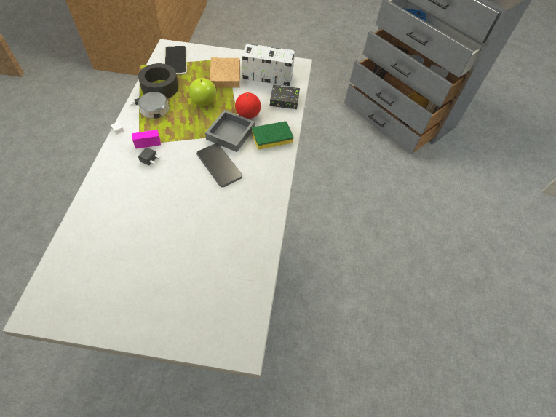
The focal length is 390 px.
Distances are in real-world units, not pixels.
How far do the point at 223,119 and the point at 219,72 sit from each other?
0.643ft

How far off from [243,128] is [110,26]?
1.52m

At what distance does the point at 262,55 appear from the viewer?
3.961 ft

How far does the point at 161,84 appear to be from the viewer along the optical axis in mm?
1168

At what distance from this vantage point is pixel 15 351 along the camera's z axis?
1505 millimetres

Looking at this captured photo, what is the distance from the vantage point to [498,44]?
178.5 cm

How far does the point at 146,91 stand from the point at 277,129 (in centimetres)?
42.2

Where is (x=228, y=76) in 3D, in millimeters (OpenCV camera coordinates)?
(-157, -422, 1237)

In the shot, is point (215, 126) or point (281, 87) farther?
point (281, 87)

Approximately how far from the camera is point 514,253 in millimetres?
1856

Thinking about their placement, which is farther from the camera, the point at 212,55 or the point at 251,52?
the point at 212,55

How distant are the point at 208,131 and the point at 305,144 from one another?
113.7 cm

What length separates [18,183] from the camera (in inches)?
76.22

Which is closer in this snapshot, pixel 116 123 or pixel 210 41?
pixel 116 123

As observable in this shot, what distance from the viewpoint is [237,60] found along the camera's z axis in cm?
128.1

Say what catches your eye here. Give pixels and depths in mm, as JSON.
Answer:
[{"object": "sponge", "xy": [272, 134], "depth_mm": 1111}, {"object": "box", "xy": [225, 72], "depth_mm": 1246}]

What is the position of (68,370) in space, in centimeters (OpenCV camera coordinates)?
(-79.9, 61.7, 147.7)

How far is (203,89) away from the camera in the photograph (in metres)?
1.14
